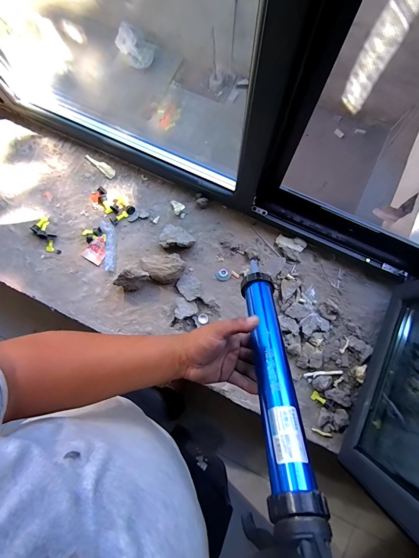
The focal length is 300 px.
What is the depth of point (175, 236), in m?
0.957
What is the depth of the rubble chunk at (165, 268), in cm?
96.6
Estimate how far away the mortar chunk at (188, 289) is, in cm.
96.7
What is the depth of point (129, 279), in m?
0.925
